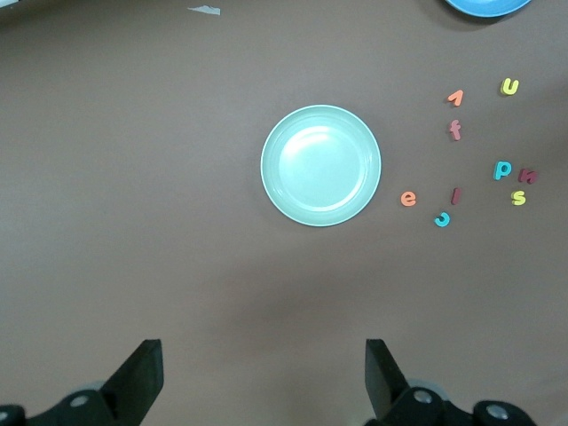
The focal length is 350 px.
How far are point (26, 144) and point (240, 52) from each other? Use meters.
0.399 m.
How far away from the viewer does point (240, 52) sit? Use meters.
0.564 m.
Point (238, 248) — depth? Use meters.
0.608 m.
